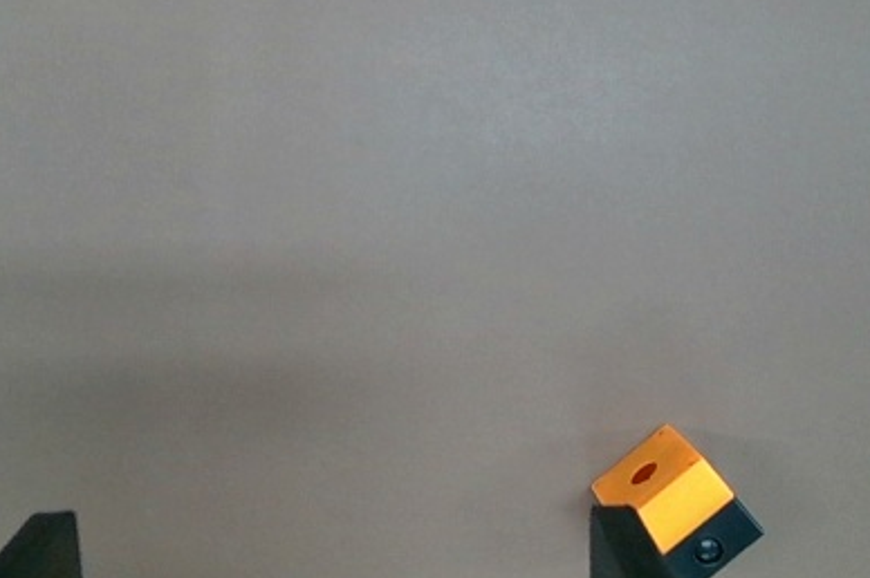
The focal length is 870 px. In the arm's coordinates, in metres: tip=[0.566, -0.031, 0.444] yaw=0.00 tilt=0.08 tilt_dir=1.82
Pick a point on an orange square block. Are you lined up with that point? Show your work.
Orange square block: at (669, 493)
Going straight down, the gripper lands at: (385, 267)
Gap right in the picture ≈ 0.179 m
Gap up in the picture ≈ -0.138 m
Picture right, in the arm's axes = (cos(yaw), sin(yaw)) = (cos(0.00), sin(0.00)) = (1.000, 0.000)
Picture up, in the arm's axes = (-sin(yaw), cos(yaw)) = (0.000, 1.000)
Move = gap right · picture right + gap up · picture up = 0.179 · (1.000, 0.000) + (-0.138) · (0.000, 1.000) = (0.179, -0.138) m
Target = tip + move = (0.566, -0.031) + (0.179, -0.138) = (0.745, -0.169) m
Distance to move = √(0.179² + (-0.138)²) = 0.226 m
Lined up (within 0.02 m)? 0.226 ≥ 0.02, so no
